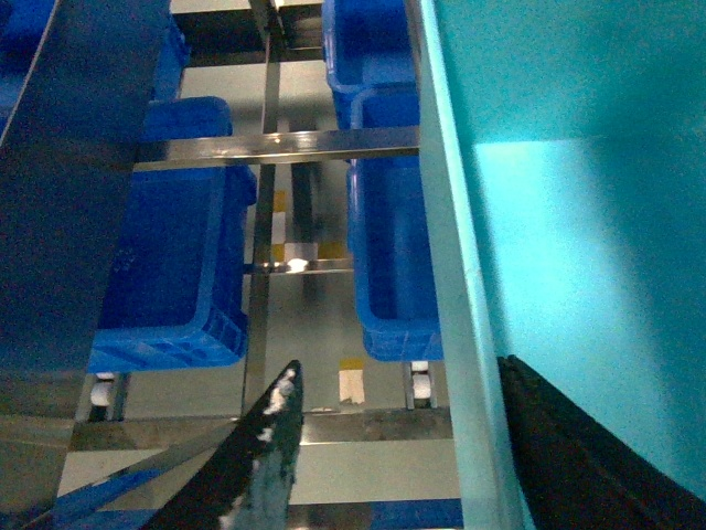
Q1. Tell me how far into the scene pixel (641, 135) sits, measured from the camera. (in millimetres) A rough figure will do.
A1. 226

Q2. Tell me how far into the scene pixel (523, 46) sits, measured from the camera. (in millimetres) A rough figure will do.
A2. 169

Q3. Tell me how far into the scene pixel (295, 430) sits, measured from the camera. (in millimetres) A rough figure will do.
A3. 89

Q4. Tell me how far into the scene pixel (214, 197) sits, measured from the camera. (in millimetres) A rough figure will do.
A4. 523

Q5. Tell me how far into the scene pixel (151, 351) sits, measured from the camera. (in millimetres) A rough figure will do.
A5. 513

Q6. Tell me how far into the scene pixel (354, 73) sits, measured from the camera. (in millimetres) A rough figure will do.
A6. 731

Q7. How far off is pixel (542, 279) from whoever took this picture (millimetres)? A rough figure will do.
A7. 191

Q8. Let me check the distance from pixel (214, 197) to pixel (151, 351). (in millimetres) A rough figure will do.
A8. 191

